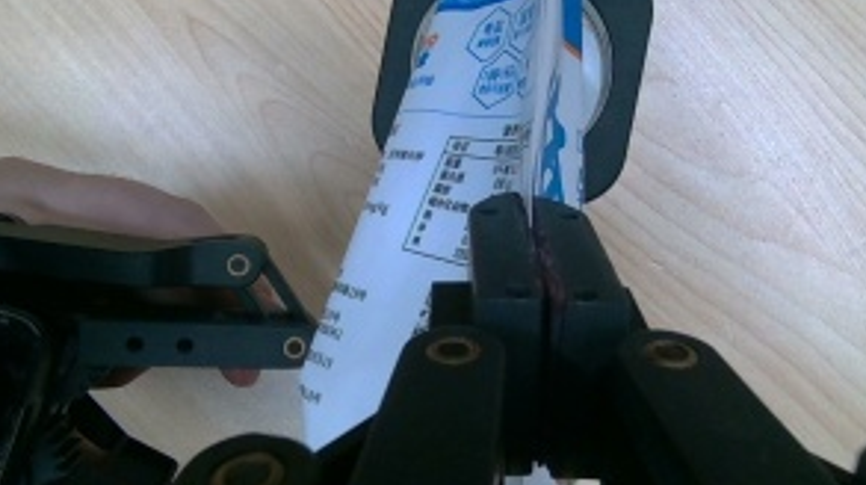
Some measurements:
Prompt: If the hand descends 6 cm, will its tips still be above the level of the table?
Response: yes

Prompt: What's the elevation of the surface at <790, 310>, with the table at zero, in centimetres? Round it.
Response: 0 cm

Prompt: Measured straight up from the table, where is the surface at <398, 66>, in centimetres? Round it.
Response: 8 cm

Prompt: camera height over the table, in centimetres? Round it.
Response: 26 cm

